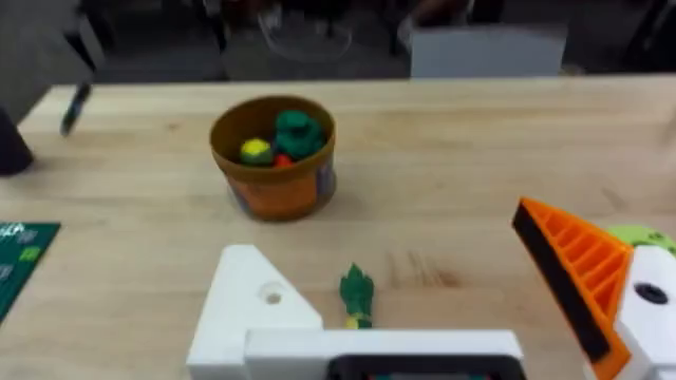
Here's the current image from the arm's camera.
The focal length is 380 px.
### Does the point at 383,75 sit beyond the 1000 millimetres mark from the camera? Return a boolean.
True

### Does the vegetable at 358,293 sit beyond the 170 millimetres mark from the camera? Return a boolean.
True

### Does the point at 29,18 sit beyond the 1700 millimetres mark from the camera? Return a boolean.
True

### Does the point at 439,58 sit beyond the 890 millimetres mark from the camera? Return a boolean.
True

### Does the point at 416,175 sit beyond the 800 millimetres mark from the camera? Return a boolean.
False

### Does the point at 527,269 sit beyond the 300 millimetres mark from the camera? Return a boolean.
True

